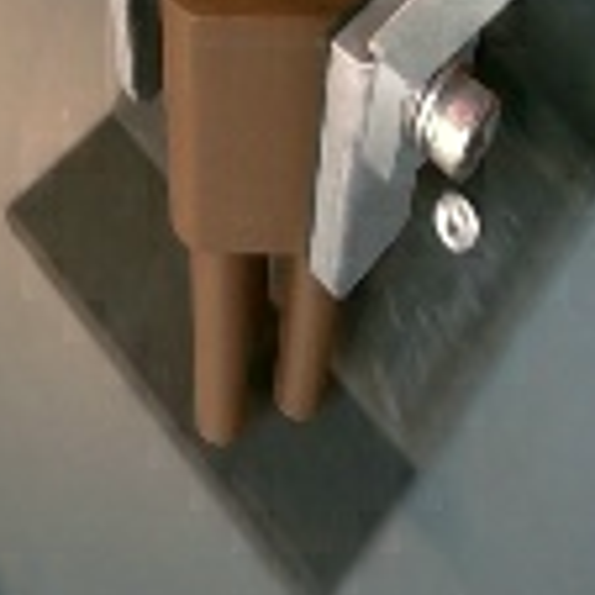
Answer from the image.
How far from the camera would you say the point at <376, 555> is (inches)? about 9.1 inches
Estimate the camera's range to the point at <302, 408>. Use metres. about 0.212 metres
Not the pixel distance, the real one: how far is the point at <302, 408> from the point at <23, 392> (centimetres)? about 11.8 centimetres
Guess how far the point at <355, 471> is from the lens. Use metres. about 0.214 metres
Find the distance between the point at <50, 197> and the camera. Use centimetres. about 22.9 centimetres
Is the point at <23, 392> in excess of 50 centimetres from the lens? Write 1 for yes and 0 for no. 0
